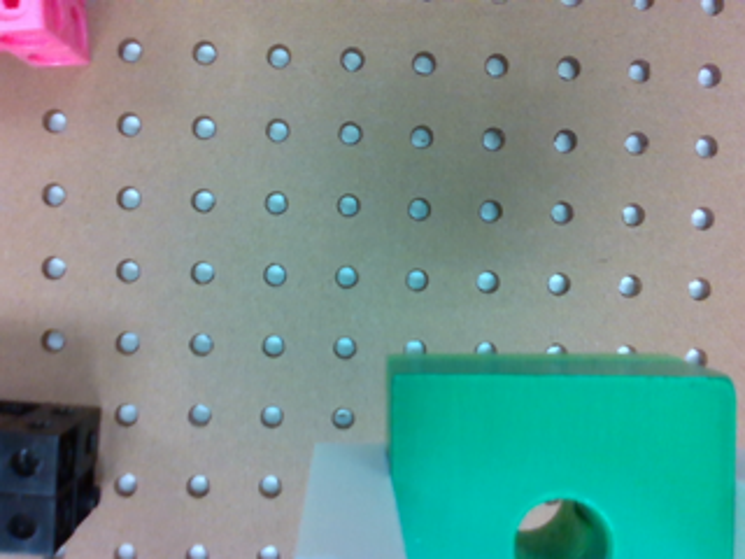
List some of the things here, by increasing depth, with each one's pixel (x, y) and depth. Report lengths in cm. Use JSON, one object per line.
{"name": "pink plastic cube", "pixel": [45, 33], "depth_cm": 21.3}
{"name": "black plastic cube", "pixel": [47, 453], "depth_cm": 21.5}

